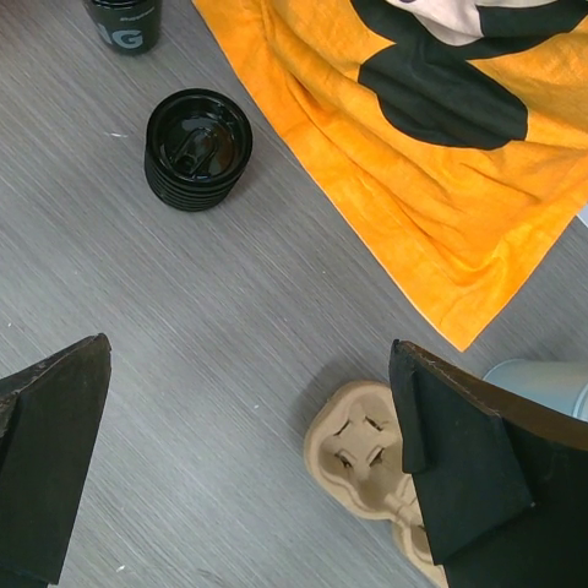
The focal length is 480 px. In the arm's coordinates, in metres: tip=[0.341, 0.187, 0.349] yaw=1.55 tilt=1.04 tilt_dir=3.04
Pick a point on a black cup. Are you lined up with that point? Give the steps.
Black cup: pixel (128, 23)
Where the gripper would land, going straight down: (208, 363)
Gap right in the image ~ -0.084 m
Gap up in the image ~ 0.305 m
Image right, in the arm's axes = (cos(yaw), sin(yaw)) = (cos(1.55), sin(1.55)) = (0.021, 1.000)
Image up, in the arm's axes = (-sin(yaw), cos(yaw)) = (-1.000, 0.021)
Move = gap right * image right + gap up * image up = -0.084 * (0.021, 1.000) + 0.305 * (-1.000, 0.021) = (-0.307, -0.078) m
New position = tip + move = (0.341, 0.187) + (-0.307, -0.078) = (0.034, 0.109) m
Distance to move = sqrt((-0.307)**2 + (-0.078)**2) = 0.317 m
Lined up (within 0.02 m)? 0.317 >= 0.02, so no
